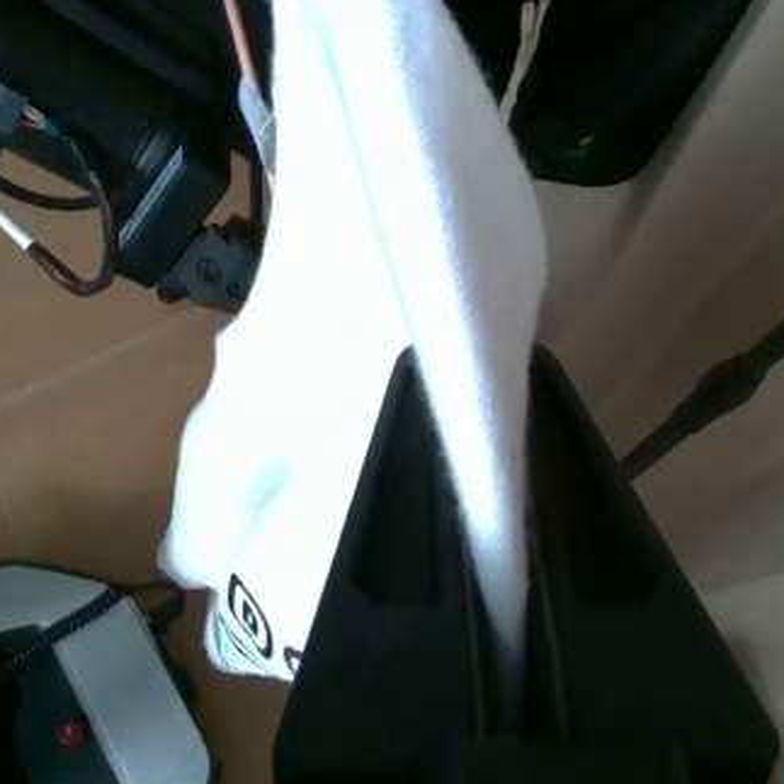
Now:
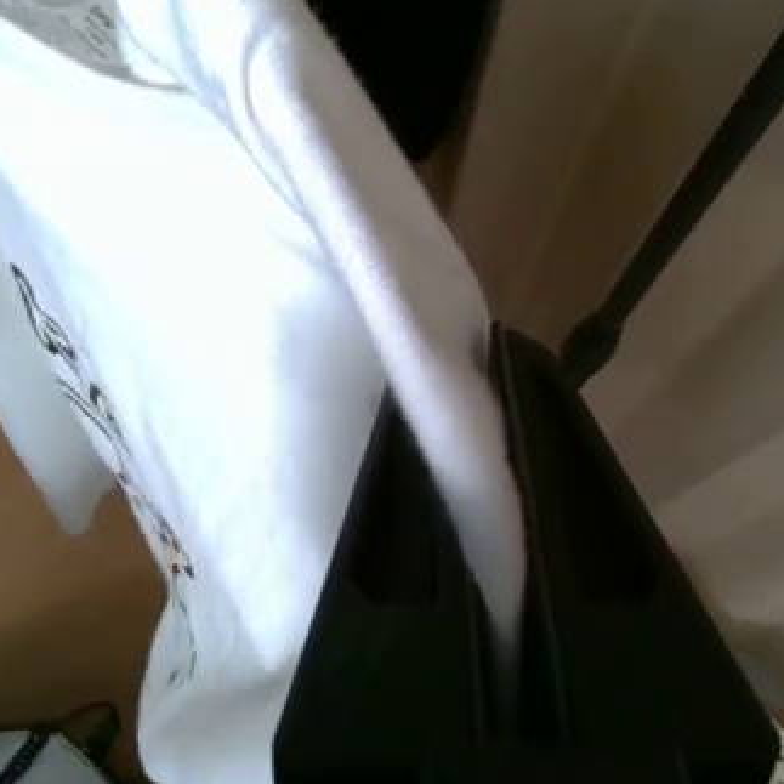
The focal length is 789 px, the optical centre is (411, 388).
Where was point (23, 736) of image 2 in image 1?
[101, 588]
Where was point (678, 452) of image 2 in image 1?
[780, 534]
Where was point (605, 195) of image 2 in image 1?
out of view
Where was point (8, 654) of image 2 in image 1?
[107, 518]
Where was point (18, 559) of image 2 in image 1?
[140, 440]
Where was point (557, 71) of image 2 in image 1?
[774, 127]
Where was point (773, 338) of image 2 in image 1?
out of view
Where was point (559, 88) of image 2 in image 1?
[772, 144]
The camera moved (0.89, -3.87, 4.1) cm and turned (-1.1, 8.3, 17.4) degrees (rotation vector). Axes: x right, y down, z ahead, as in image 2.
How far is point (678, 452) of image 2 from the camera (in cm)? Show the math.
Same point in image 1: (780, 534)
Lens distortion: small
With the camera's turn undone = (780, 534) rotated by (1.1, -8.3, -17.4) degrees = (672, 417)
Disparity in y = 417 - 452 = -35 px
Pixels from centre = 417 - 388 = 29 px
Depth = (focal length · move down - pixels from centre · move ahead) / disparity = (789 · (-3.87) - 29 · 4.1) / (-35) = (-3053.43 - 118.9) / (-35) = -3172.33 / (-35) = 90.6 cm
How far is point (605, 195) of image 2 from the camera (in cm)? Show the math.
Same point in image 1: out of view, so can't triangulate
Depth by eye ≈ 71.1 cm
